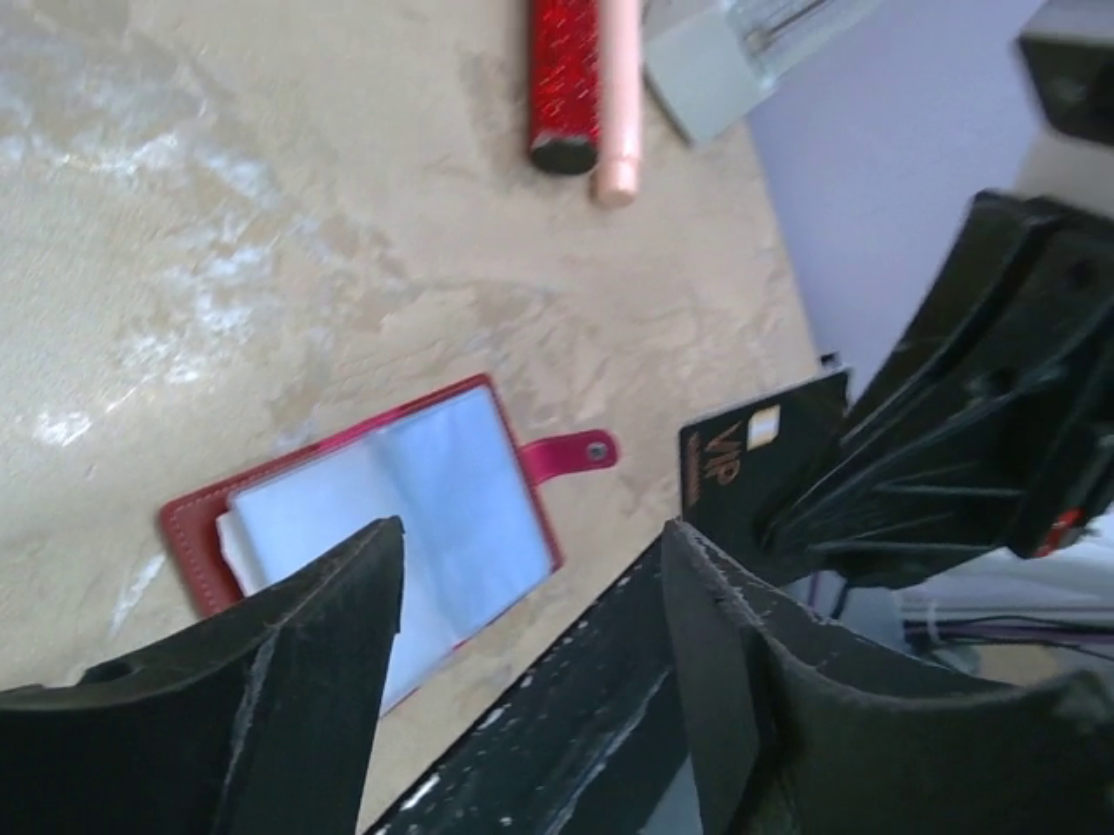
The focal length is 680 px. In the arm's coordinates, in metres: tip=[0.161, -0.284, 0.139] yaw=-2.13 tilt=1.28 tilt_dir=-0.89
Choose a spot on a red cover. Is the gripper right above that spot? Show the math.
Red cover: at (187, 521)
Where the gripper would land: (263, 567)
Gap right in the picture ≈ -0.029 m
Gap up in the picture ≈ 0.012 m
Picture right, in the arm's axes = (cos(yaw), sin(yaw)) = (cos(-2.13), sin(-2.13)) = (-0.531, -0.848)
Picture up, in the arm's axes = (-sin(yaw), cos(yaw)) = (0.848, -0.531)
Move = gap right × picture right + gap up × picture up = -0.029 × (-0.531, -0.848) + 0.012 × (0.848, -0.531) = (0.026, 0.018) m
New position = tip + move = (0.161, -0.284) + (0.026, 0.018) = (0.187, -0.266) m
Length of the move = √(0.026² + 0.018²) = 0.032 m
Lined up (within 0.02 m)? 0.032 ≥ 0.02, so no
